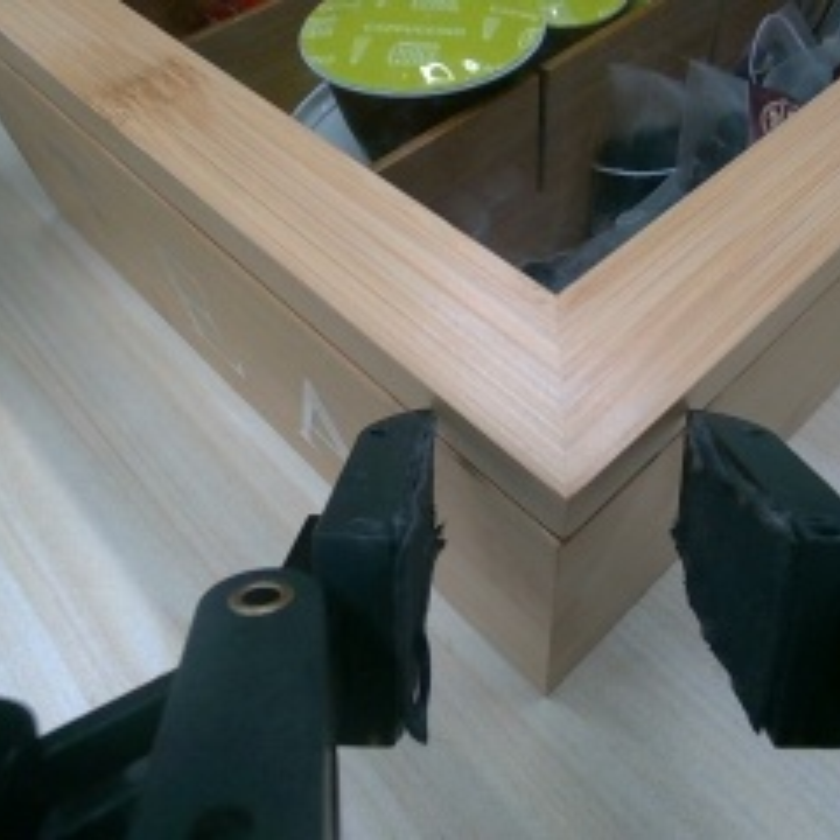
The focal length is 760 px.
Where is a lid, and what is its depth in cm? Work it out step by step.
Location: (386, 47)
Opposite edges: (302, 49), (533, 49)
Span in pixels = 533 − 302 = 231 px
True span ≈ 4.9 cm
Depth = focal length × true span ÷ span in pixels = 760 × 4.9 ÷ 231 = 16.1 cm
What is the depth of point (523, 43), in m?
0.16
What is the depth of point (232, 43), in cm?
18.2
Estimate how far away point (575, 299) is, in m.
0.11
